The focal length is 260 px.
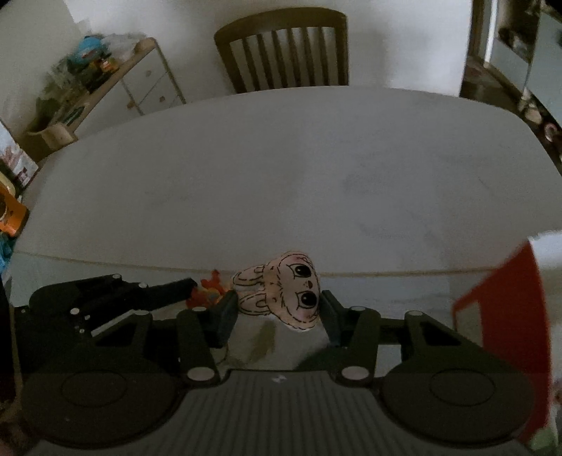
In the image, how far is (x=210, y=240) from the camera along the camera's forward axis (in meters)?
0.25

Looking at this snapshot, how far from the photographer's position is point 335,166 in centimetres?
26.8

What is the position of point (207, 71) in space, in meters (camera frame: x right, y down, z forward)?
(-0.303, -0.694, 0.938)

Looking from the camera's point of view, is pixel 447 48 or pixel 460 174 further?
pixel 447 48

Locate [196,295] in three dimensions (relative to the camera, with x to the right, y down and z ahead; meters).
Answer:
(-0.068, 0.051, 0.206)

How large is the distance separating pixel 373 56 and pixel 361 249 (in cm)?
98.3

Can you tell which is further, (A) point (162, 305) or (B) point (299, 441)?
(A) point (162, 305)

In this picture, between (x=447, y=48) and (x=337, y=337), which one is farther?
(x=447, y=48)

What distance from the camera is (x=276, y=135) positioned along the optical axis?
311 millimetres

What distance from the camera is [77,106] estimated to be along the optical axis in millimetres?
587

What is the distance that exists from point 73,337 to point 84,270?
20.1cm

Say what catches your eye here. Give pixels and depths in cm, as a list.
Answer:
- orange toy [209,291]: 20.6 cm
- pale pink bunny-face charm [285,291]: 13.8 cm

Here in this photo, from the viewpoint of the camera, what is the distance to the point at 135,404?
3.9 cm

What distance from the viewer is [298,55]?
0.79 metres

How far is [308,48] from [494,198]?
0.82m

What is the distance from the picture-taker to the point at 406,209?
0.23m

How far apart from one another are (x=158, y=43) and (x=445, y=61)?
3.909 ft

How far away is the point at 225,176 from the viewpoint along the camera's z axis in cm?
29.3
